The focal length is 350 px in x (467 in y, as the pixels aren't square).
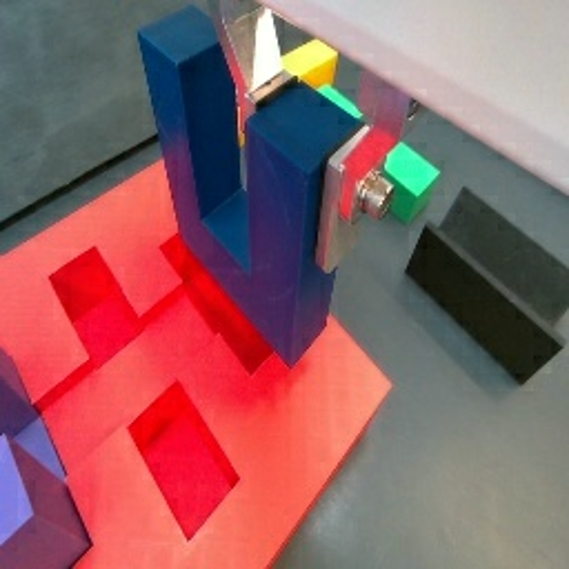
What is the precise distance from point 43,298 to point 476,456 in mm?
316

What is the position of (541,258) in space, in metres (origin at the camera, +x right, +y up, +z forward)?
(0.237, 0.019, 0.310)

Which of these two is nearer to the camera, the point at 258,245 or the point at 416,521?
the point at 258,245

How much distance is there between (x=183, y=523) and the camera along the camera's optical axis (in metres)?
0.214

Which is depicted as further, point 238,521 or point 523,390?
point 523,390

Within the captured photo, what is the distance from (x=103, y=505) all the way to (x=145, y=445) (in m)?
0.056

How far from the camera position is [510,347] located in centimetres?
27.9

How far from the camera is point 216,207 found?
7.88 inches

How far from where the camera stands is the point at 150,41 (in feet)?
0.500

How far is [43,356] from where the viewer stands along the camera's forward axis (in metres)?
0.210

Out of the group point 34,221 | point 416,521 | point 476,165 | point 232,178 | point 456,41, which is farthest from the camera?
point 476,165

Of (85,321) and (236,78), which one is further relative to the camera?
(85,321)

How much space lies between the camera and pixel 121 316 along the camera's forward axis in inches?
10.83

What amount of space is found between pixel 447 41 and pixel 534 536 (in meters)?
0.274

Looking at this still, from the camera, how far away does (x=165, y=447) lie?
0.768 feet

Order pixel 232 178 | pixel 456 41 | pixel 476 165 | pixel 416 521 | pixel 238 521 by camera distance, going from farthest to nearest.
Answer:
pixel 476 165 → pixel 416 521 → pixel 232 178 → pixel 238 521 → pixel 456 41

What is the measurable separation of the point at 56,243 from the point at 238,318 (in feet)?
0.456

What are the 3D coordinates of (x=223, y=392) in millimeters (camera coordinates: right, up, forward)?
(-33, -47, 208)

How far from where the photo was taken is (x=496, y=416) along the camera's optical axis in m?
0.271

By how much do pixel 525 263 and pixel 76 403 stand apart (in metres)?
0.371

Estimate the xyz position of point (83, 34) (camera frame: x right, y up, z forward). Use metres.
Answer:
(-0.193, 0.189, 0.343)

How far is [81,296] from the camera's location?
26.3cm

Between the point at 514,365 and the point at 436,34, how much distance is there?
0.941 ft
